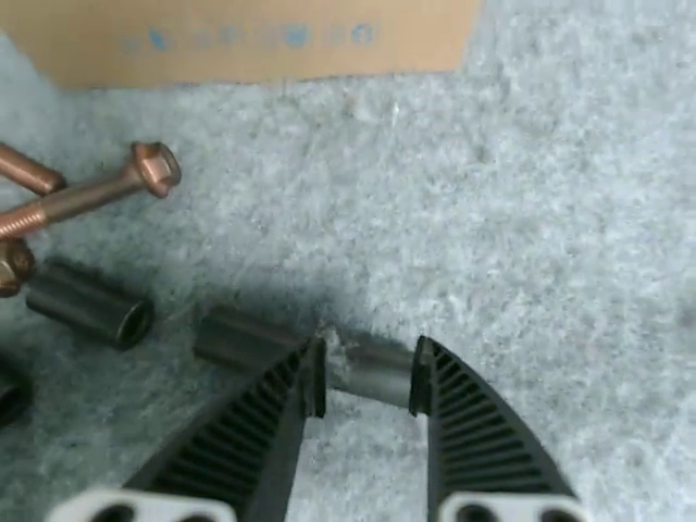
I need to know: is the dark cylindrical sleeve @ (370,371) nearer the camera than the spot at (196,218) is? yes
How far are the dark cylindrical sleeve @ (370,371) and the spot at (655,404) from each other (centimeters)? 9.4
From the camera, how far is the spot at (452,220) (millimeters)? 176
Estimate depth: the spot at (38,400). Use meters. 0.160
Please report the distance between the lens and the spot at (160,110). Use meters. 0.185
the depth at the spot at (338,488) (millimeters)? 154
